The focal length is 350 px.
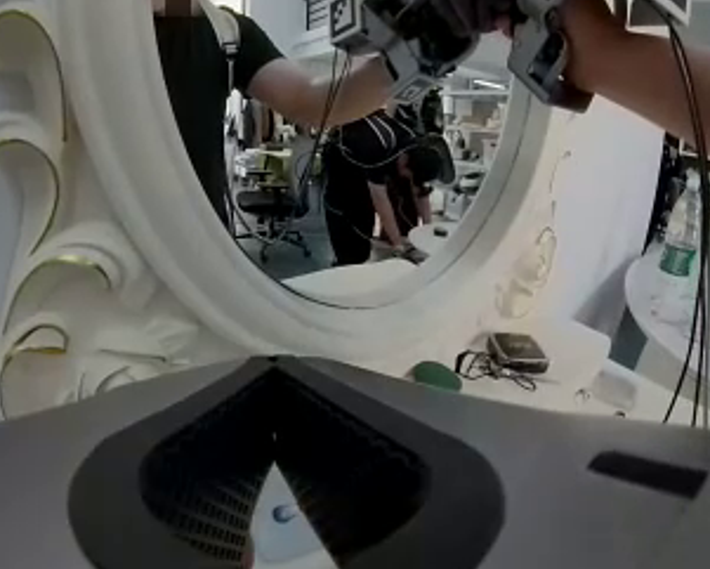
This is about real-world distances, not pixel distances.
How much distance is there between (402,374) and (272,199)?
3246mm

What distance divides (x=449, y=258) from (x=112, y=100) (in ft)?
1.20

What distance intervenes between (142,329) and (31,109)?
146 mm

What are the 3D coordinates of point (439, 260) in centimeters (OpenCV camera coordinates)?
(9.7, -2.5, 41.4)

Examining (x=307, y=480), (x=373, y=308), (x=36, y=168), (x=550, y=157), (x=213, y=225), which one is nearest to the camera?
(x=307, y=480)

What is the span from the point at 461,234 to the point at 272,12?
6681 mm

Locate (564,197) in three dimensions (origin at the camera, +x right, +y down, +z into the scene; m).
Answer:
(0.321, -0.115, 0.512)

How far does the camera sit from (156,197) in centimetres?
16.1

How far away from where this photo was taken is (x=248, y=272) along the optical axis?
0.23 metres

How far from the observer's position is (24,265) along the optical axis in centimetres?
14.1

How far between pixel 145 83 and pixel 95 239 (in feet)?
0.29

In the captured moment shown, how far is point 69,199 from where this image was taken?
0.14 metres

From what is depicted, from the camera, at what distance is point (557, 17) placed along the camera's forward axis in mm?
219

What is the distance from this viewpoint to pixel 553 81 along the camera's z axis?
10.08 inches

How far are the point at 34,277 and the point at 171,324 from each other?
8.7 centimetres

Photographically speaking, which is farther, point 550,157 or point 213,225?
point 550,157

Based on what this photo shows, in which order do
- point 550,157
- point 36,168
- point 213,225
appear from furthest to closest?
point 550,157 → point 213,225 → point 36,168

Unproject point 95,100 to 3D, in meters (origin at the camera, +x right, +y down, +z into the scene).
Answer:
(-0.120, -0.082, 0.121)

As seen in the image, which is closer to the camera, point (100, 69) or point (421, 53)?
point (100, 69)

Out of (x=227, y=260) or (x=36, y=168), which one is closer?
(x=36, y=168)

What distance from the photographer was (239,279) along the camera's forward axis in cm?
21.7

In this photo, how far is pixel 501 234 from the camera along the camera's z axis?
414mm

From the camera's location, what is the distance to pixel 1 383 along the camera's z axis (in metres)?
0.15
